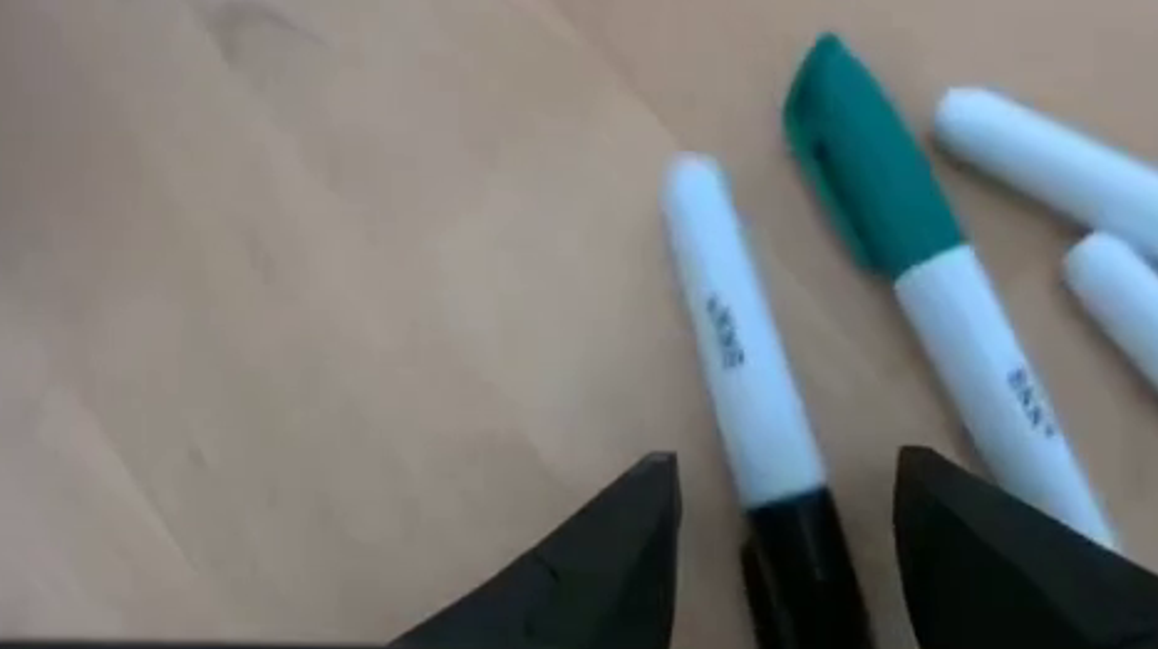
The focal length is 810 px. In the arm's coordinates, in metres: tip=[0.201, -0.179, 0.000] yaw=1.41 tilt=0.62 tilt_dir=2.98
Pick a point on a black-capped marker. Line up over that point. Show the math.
Black-capped marker: at (757, 452)
Spot straight below the gripper: (778, 478)
Offset right in the picture ≈ -0.003 m
Offset up in the picture ≈ 0.004 m
Picture right, in the arm's axes = (cos(yaw), sin(yaw)) = (cos(1.41), sin(1.41)) = (0.160, 0.987)
Picture up, in the arm's axes = (-sin(yaw), cos(yaw)) = (-0.987, 0.160)
Move = offset right × picture right + offset up × picture up = -0.003 × (0.160, 0.987) + 0.004 × (-0.987, 0.160) = (-0.004, -0.002) m
Goal = tip + move = (0.201, -0.179) + (-0.004, -0.002) = (0.197, -0.181) m
Distance to move = √((-0.004)² + (-0.002)²) = 0.004 m
Already lined up (within 0.02 m)? 0.004 < 0.02, so yes
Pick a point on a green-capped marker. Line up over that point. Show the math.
Green-capped marker: at (933, 266)
Spot straight below the gripper: (778, 478)
Offset right in the picture ≈ 0.022 m
Offset up in the picture ≈ 0.030 m
Picture right, in the arm's axes = (cos(yaw), sin(yaw)) = (cos(1.41), sin(1.41)) = (0.160, 0.987)
Picture up, in the arm's axes = (-sin(yaw), cos(yaw)) = (-0.987, 0.160)
Move = offset right × picture right + offset up × picture up = 0.022 × (0.160, 0.987) + 0.030 × (-0.987, 0.160) = (-0.026, 0.027) m
Goal = tip + move = (0.201, -0.179) + (-0.026, 0.027) = (0.175, -0.152) m
Distance to move = √((-0.026)² + 0.027²) = 0.037 m
Already lined up (within 0.02 m)? 0.037 ≥ 0.02, so no
